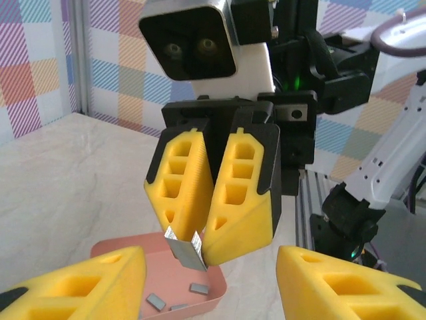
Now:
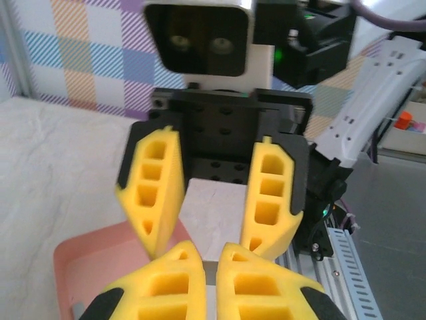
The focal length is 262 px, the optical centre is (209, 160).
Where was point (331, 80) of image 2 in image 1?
[368, 124]
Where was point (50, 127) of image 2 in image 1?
[100, 141]
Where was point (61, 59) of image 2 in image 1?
[118, 84]
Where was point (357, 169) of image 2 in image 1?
[392, 217]
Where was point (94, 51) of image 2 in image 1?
[147, 80]
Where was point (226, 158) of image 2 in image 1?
moved
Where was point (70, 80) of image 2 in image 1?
[123, 103]
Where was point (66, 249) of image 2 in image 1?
[101, 248]
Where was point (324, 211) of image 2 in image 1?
[352, 253]
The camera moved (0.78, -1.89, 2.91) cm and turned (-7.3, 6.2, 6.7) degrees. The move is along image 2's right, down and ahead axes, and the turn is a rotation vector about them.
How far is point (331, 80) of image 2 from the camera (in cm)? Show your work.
Match in image 1: (368, 124)
Lens distortion: small
Without the rotation = (368, 124) rotated by (7.3, -6.2, -6.7) degrees = (329, 76)
Shift in y = 76 - 80 = -4 px, too small to triangulate
Depth ~ 67.8 cm
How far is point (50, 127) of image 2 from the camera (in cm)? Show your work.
Match in image 1: (100, 141)
Lens distortion: small
Without the rotation = (100, 141) rotated by (7.3, -6.2, -6.7) degrees = (59, 121)
Shift in x = 59 - 50 = 9 px, too small to triangulate
Depth ~ 63.7 cm
